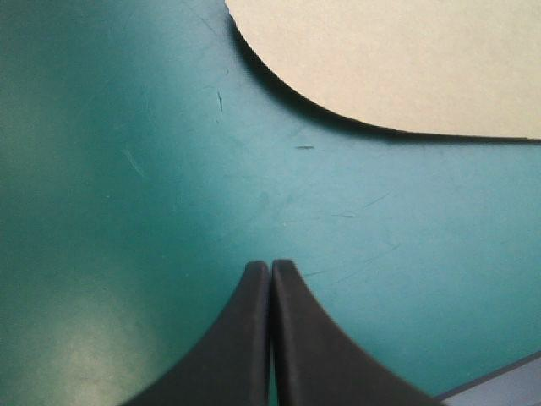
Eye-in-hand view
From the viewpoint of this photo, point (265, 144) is 22cm away.
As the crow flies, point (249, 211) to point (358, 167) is 6cm.
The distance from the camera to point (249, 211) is 21cm.
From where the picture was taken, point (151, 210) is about 21cm away.
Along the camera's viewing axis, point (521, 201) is 21cm out.
